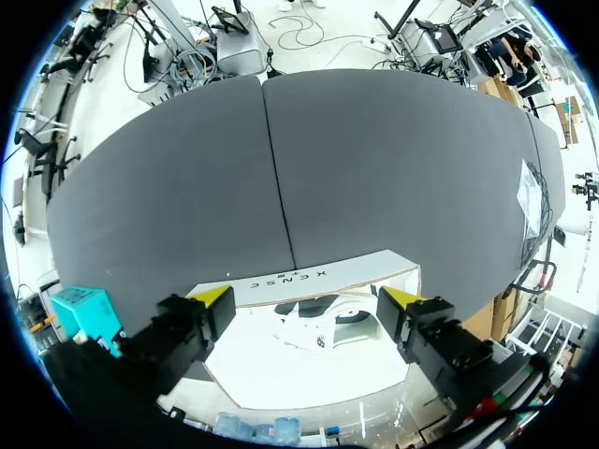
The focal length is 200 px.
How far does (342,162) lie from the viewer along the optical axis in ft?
1.07

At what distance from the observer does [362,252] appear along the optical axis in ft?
1.12

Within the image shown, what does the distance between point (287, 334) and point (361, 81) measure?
0.47 metres

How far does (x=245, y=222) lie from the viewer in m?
0.33

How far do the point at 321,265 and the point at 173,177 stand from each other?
32.2 centimetres

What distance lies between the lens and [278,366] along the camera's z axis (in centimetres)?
33.8

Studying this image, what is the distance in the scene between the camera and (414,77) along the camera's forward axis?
31.2 cm

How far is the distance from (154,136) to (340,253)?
44.5 cm

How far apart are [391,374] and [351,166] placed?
45.5 centimetres

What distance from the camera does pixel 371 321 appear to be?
29.3 cm

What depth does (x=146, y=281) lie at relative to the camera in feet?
1.07

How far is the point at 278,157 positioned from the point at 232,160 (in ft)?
0.26

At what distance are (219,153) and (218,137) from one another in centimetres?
3.1

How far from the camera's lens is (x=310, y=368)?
1.135ft

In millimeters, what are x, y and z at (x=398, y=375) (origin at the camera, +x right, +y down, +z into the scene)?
(211, 344, 297)

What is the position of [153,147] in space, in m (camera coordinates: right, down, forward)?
(-0.312, -0.152, 0.301)

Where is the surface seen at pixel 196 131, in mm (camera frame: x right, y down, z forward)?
(-202, -168, 305)

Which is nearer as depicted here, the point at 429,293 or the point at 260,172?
the point at 260,172

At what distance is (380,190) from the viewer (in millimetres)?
333

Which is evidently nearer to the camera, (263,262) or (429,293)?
(263,262)

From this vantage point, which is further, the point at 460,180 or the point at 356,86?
the point at 460,180
